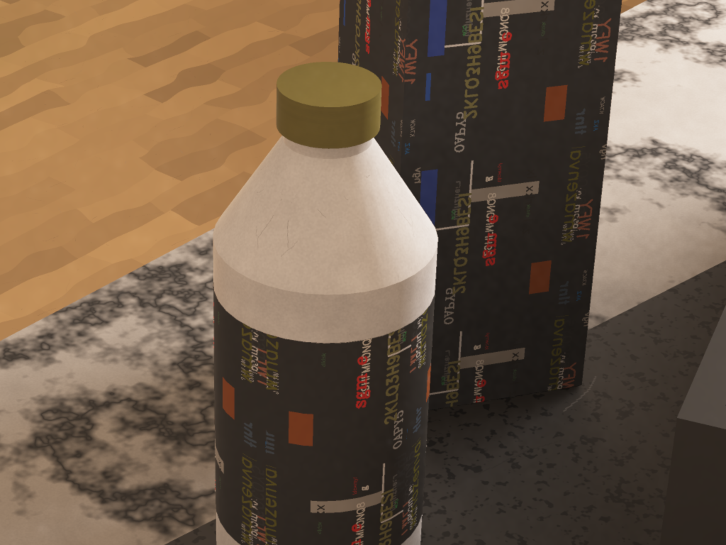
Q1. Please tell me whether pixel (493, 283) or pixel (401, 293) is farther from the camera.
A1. Pixel (493, 283)

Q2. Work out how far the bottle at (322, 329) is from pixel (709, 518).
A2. Around 12.4 cm

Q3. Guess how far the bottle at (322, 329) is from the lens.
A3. Around 56.7 cm

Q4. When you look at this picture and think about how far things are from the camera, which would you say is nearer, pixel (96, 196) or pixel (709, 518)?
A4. Pixel (709, 518)

